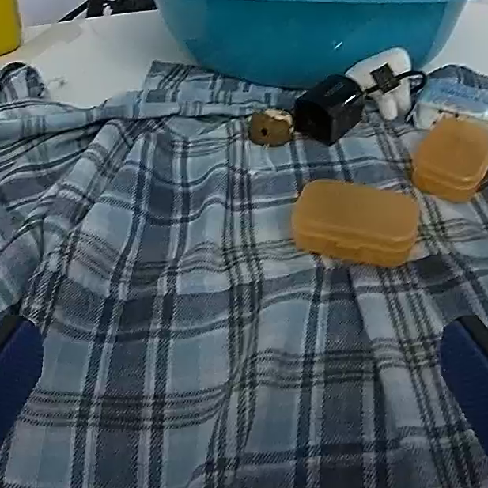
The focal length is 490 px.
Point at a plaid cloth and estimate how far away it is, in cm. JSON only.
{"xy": [241, 470], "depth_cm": 15.0}
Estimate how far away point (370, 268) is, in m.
0.223
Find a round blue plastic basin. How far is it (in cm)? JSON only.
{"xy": [263, 31], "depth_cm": 32.0}
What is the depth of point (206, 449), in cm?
15.8
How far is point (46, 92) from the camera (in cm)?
37.3
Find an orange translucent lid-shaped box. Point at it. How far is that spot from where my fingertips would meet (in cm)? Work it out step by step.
Where the fingertips would meet: at (241, 304), depth ≈ 13.1 cm
Orange translucent lid-shaped box: at (338, 220), depth ≈ 23.1 cm
Ahead = object depth - fingertip depth = 23.1 - 13.1 = 10.0 cm
Right of the fingertips ≈ 4.6 cm
Down from the fingertips ≈ -1.5 cm
Distance = sqrt(ahead^2 + right^2 + down^2) = sqrt(10.0^2 + 4.6^2 + (-1.5)^2) = 11.1 cm
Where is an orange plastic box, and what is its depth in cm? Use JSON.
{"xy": [456, 153], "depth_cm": 27.1}
